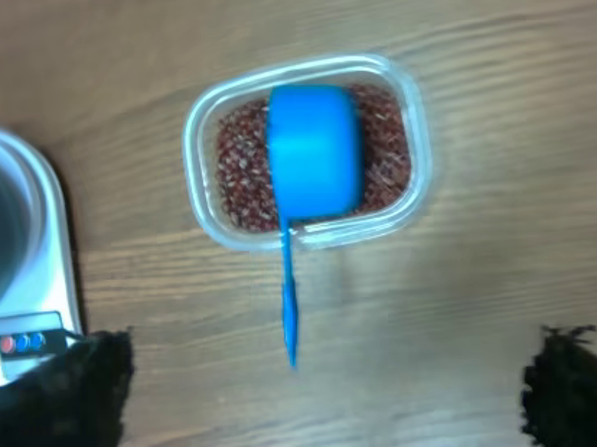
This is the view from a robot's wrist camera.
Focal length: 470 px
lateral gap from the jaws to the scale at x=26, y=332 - Left: 26 centimetres
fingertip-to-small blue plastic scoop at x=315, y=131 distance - 18 centimetres
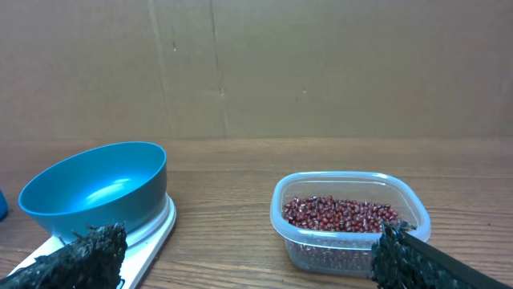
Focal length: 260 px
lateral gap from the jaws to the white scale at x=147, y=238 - Left: 14 centimetres
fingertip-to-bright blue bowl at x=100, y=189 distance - 38 centimetres
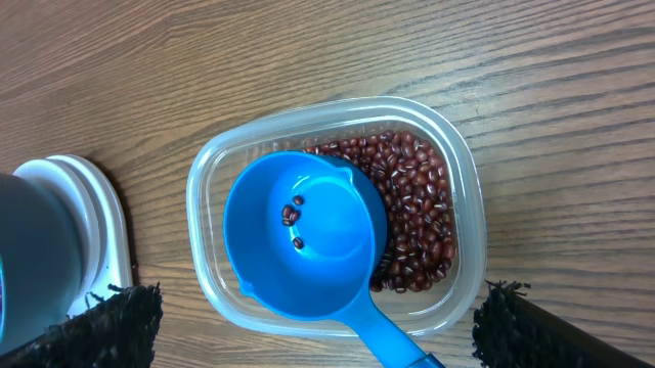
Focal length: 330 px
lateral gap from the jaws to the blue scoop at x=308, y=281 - Left: 1 centimetre
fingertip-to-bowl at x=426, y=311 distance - 8 centimetres
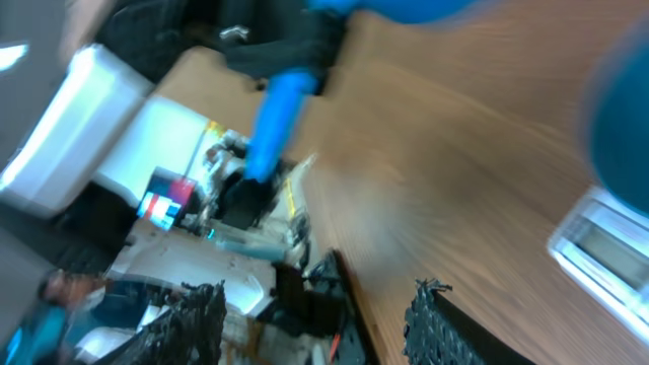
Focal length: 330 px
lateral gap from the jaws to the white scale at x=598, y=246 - Right: 22 centimetres
